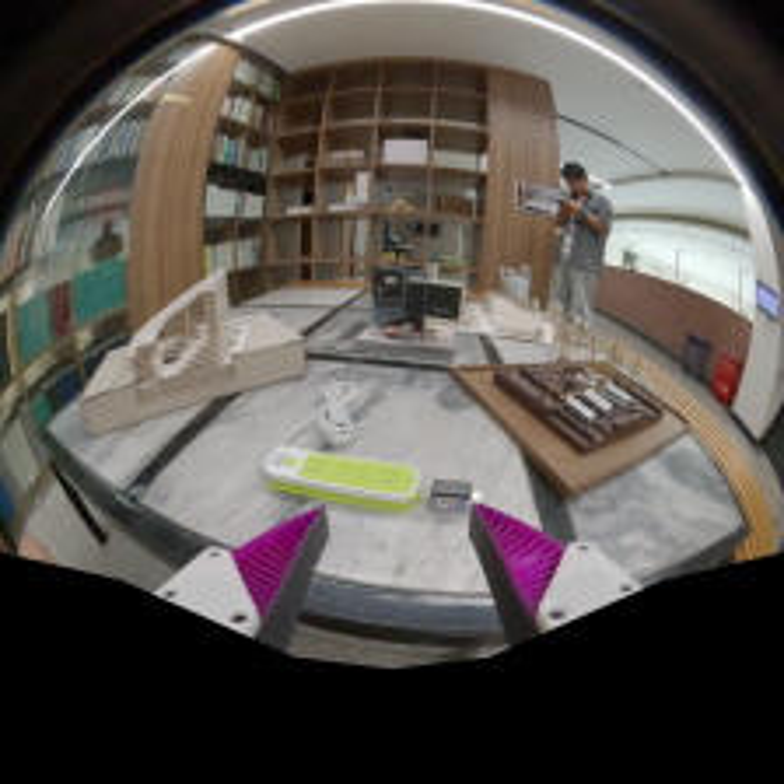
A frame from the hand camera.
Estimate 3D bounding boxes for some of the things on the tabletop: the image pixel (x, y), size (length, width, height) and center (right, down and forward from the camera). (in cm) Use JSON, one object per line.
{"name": "green white power strip", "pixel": [292, 470], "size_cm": [19.3, 5.7, 2.9], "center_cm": [-6.4, 11.4, 37.2]}

